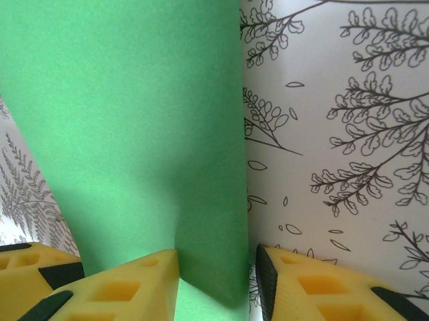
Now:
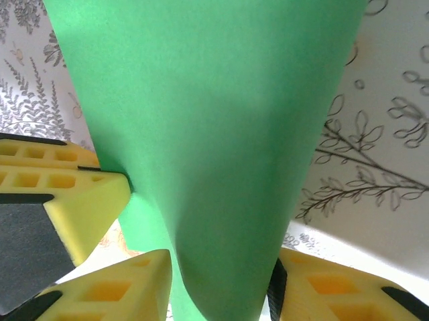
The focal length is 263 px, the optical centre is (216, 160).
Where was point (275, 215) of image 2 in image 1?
moved
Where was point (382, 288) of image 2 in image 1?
on the gripper
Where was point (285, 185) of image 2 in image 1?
moved
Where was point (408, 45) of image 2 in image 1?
out of view
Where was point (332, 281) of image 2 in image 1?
on the gripper
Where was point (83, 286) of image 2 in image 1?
on the gripper
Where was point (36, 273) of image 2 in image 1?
out of view
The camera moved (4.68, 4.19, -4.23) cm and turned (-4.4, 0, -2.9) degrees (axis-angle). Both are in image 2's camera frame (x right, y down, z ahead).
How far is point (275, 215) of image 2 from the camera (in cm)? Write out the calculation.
In image 1: it moved, so can't triangulate
Depth ≈ 7.8 cm
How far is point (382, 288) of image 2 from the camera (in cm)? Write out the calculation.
In image 1: it moves with the camera, so can't triangulate
Depth ≈ 6.2 cm
